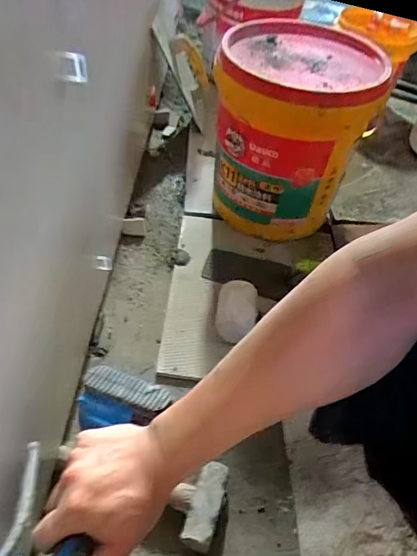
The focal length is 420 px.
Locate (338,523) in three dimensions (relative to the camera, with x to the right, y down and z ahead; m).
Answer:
(0.179, 0.338, 0.585)

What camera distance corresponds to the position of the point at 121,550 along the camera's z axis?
323 millimetres

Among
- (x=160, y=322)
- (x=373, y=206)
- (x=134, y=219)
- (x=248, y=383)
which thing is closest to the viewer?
(x=248, y=383)

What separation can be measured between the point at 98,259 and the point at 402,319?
519 millimetres

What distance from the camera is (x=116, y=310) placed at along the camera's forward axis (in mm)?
781

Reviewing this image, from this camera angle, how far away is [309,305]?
31.5cm

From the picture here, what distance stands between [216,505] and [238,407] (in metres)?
0.28

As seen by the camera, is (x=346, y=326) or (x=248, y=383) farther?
(x=248, y=383)

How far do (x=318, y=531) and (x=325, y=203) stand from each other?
23.59 inches

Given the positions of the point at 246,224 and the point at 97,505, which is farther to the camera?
the point at 246,224

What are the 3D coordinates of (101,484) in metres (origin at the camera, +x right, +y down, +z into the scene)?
(-0.084, 0.164, 0.337)

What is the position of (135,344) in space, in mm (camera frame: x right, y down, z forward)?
(-129, 117, 744)

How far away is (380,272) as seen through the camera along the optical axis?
0.30 meters

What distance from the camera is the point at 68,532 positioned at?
1.062 ft

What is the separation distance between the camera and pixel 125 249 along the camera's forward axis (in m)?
0.89

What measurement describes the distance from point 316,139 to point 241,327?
0.35 m

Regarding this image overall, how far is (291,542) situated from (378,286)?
439 millimetres

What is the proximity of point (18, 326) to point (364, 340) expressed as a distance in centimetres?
51.9

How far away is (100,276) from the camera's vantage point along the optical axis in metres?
0.74

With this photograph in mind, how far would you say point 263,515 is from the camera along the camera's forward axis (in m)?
0.59

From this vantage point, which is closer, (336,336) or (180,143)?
(336,336)

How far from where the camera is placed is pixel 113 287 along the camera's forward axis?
0.81 meters

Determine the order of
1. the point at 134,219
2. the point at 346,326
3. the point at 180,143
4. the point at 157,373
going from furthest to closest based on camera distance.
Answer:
the point at 180,143
the point at 134,219
the point at 157,373
the point at 346,326
